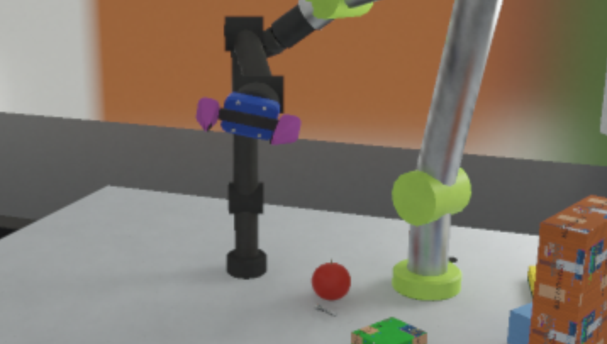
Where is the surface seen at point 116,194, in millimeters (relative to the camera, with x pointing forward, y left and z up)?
(1970, 425, -50)

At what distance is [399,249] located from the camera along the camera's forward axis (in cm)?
164.6

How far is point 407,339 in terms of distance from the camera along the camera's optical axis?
1226 mm

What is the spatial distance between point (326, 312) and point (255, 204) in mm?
230

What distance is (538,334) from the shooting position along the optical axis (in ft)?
3.731

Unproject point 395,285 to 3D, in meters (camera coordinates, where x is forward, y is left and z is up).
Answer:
(1.447, -0.154, -0.189)

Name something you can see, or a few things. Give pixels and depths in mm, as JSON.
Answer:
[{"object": "box", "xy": [389, 341], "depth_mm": 1220}]

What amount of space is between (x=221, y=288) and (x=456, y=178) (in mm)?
431

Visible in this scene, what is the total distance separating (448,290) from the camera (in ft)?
4.653

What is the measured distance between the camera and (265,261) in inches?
59.41

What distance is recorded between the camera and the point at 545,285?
1.117 m

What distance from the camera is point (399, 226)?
5.835ft

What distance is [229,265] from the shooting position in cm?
150.1
